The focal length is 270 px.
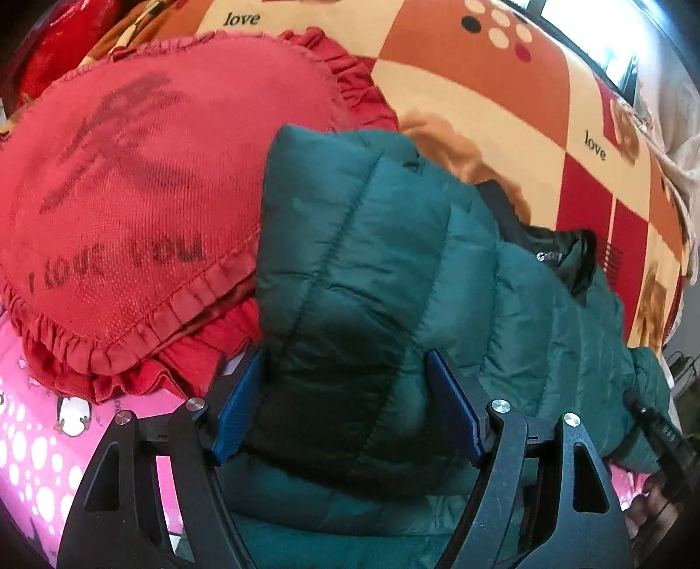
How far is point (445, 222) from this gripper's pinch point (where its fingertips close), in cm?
8.8

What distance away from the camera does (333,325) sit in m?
0.104

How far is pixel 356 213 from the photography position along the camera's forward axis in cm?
11.1

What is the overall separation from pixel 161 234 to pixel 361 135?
13.5 cm

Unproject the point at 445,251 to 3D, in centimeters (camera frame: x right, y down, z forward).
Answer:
(5.0, -1.8, 13.0)

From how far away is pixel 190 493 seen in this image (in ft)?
0.133

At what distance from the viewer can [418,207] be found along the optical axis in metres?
0.125

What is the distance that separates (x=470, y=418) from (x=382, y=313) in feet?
0.177

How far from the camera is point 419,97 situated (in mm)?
228

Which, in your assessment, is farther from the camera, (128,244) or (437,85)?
(437,85)

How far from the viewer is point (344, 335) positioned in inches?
4.12

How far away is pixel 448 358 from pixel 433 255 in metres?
0.050

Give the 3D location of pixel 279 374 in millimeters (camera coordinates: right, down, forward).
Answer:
(-28, 37, 108)

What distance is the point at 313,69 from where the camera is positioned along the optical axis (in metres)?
0.188

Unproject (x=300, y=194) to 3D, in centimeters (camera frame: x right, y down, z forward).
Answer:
(-2.0, -3.9, 11.0)

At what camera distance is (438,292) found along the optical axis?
0.397 feet

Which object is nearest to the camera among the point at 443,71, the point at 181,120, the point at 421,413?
the point at 421,413

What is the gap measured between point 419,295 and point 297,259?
55 mm

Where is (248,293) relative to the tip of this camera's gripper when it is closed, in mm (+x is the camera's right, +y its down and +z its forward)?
(-65, -31, 39)

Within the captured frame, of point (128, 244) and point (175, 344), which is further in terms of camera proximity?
point (175, 344)

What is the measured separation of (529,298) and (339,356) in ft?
0.392

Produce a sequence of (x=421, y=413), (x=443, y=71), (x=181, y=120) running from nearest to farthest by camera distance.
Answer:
1. (x=421, y=413)
2. (x=181, y=120)
3. (x=443, y=71)

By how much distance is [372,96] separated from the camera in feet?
0.753

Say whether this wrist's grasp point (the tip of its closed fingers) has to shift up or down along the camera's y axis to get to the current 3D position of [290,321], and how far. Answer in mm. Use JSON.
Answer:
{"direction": "up", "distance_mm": 21}

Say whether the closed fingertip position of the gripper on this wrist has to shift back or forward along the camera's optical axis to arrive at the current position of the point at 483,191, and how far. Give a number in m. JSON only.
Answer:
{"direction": "forward", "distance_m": 0.085}

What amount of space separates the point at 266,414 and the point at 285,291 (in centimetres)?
5.6

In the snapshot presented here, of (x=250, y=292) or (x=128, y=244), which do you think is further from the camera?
(x=250, y=292)
